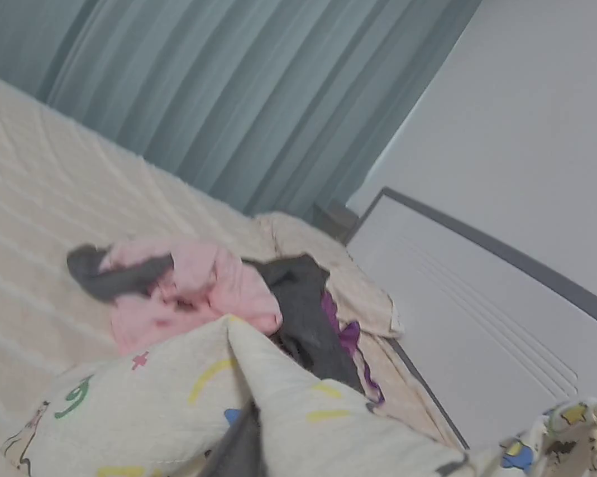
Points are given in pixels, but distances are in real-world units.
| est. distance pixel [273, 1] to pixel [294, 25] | 0.17 m |
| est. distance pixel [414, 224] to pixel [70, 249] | 1.07 m |
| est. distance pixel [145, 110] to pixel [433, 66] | 1.64 m |
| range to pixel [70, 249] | 0.40 m |
